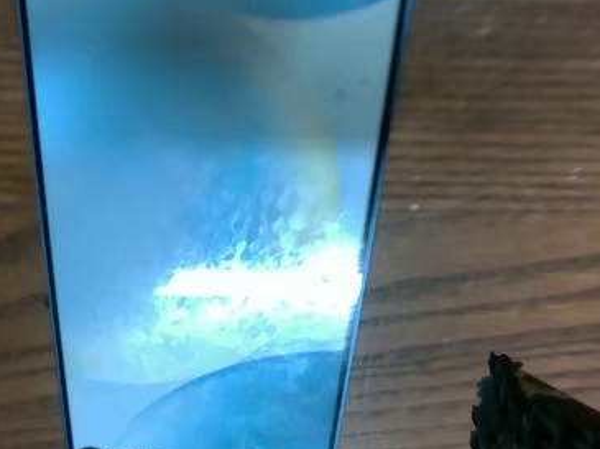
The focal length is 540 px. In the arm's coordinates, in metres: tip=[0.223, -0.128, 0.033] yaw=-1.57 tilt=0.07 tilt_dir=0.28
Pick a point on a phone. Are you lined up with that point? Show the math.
Phone: pixel (216, 13)
Spot straight below the gripper: (232, 292)
Error right in the picture ≈ -0.004 m
Error up in the picture ≈ 0.062 m
Picture right, in the arm's axes = (cos(yaw), sin(yaw)) = (cos(-1.57), sin(-1.57)) = (0.001, -1.000)
Picture up, in the arm's axes = (-sin(yaw), cos(yaw)) = (1.000, 0.001)
Move = error right * picture right + error up * picture up = -0.004 * (0.001, -1.000) + 0.062 * (1.000, 0.001) = (0.062, 0.004) m
Target = tip + move = (0.223, -0.128) + (0.062, 0.004) = (0.285, -0.124) m
Distance to move = sqrt(0.062^2 + 0.004^2) = 0.062 m
Lined up (within 0.02 m)? 0.062 >= 0.02, so no
